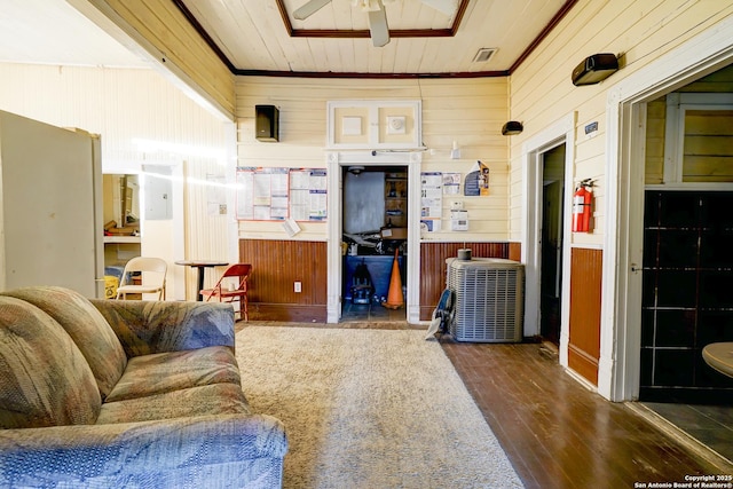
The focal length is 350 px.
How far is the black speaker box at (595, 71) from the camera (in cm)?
236.9
